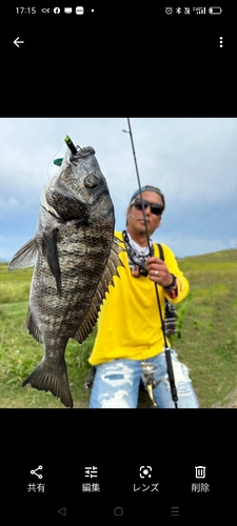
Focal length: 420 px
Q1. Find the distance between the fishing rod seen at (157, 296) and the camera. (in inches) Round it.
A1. about 67 inches

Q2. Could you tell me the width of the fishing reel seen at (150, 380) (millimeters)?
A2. about 78 millimeters

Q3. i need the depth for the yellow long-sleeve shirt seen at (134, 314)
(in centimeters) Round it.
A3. about 188 centimeters

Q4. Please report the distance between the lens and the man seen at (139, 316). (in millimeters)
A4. about 1906 millimeters

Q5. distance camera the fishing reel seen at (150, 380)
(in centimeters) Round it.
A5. about 191 centimeters

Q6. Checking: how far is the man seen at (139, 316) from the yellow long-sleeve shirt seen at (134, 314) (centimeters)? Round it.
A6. about 4 centimeters

